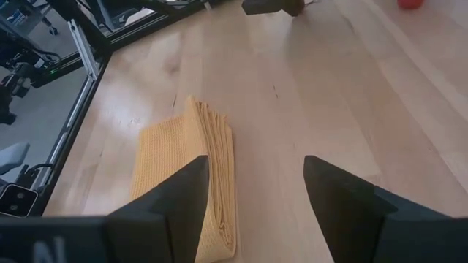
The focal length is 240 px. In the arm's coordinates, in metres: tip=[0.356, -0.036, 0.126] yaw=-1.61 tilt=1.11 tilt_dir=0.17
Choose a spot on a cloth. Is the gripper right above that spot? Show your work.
Cloth: at (192, 135)
Where the gripper would land: (306, 247)
Error right in the image ≈ -0.103 m
Error up in the image ≈ 0.120 m
Image right, in the arm's axes = (cos(yaw), sin(yaw)) = (cos(-1.61), sin(-1.61)) = (-0.039, -0.999)
Image up, in the arm's axes = (-sin(yaw), cos(yaw)) = (0.999, -0.039)
Move = error right × image right + error up × image up = -0.103 × (-0.039, -0.999) + 0.120 × (0.999, -0.039) = (0.124, 0.098) m
Goal = tip + move = (0.356, -0.036) + (0.124, 0.098) = (0.480, 0.062) m
Length of the move = √(0.124² + 0.098²) = 0.158 m
Lined up (within 0.02 m)? 0.158 ≥ 0.02, so no
